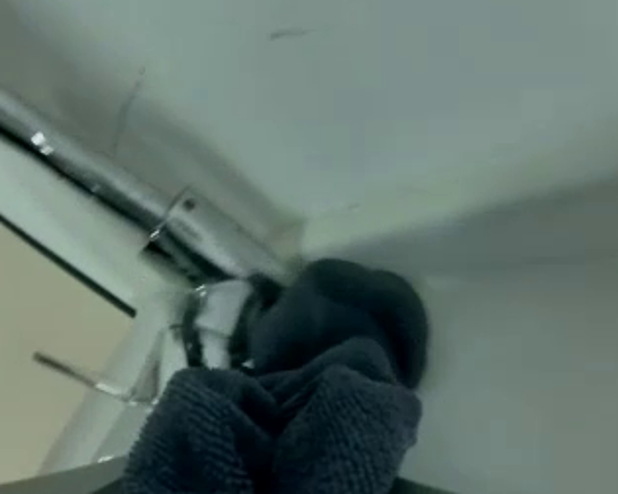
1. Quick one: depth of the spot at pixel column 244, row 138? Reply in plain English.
Close to 15.2 centimeters.
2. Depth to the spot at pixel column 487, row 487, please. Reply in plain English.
The spot at pixel column 487, row 487 sits about 7.9 centimeters away.
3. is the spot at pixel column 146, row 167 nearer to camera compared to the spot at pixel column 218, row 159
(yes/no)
No
